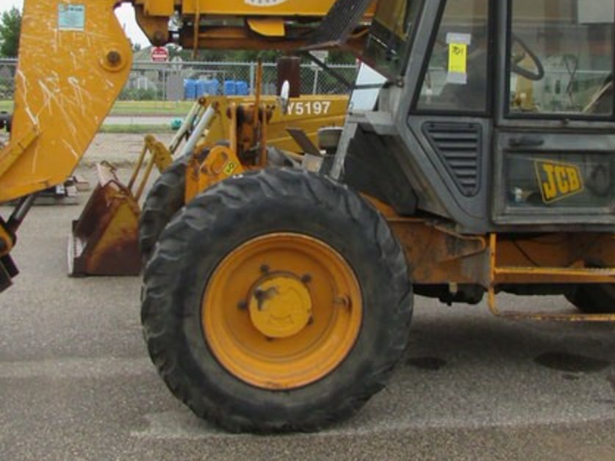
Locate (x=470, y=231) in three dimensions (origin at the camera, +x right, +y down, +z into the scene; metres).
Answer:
(0.77, 0.00, 4.15)

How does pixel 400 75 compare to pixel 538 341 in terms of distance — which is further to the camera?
pixel 538 341

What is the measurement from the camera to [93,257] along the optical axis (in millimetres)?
6950

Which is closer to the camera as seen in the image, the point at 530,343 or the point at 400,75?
the point at 400,75

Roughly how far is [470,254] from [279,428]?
4.12ft

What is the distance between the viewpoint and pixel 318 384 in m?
3.95

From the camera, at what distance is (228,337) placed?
13.2 feet

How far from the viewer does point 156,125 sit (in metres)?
18.5

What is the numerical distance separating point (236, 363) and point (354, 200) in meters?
0.89

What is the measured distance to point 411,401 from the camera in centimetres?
442

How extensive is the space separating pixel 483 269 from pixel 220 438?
4.82 ft

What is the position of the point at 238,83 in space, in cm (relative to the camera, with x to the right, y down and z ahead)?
(-119, -256, 1526)

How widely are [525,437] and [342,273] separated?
1090mm

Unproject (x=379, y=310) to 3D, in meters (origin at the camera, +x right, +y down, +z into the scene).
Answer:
(0.32, 0.35, 3.92)

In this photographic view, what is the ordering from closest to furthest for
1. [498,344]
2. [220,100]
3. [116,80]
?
[116,80]
[498,344]
[220,100]

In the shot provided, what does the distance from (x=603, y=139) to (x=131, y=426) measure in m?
2.53

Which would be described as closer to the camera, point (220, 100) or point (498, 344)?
point (498, 344)

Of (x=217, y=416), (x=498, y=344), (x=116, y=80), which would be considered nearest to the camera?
(x=217, y=416)

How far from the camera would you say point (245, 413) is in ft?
12.7

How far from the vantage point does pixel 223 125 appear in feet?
22.9

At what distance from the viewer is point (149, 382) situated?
15.1 feet

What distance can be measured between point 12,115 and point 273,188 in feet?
5.01

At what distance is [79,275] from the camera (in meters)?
6.99
